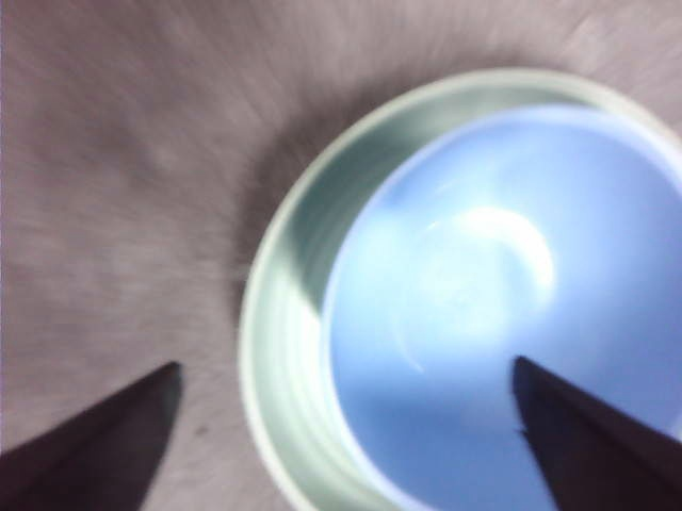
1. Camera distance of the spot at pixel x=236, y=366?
It's 19.9 centimetres away.
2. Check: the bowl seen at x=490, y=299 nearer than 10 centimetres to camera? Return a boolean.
False
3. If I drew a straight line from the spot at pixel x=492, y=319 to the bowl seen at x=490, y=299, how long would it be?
Close to 0.9 centimetres.
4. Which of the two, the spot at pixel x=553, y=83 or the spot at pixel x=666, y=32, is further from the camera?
The spot at pixel x=666, y=32.
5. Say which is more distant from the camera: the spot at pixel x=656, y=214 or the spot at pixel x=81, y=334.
The spot at pixel x=81, y=334 is farther.
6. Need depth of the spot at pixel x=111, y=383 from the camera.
Maybe 19.3 centimetres.
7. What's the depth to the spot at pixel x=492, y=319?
Its depth is about 20.9 centimetres.
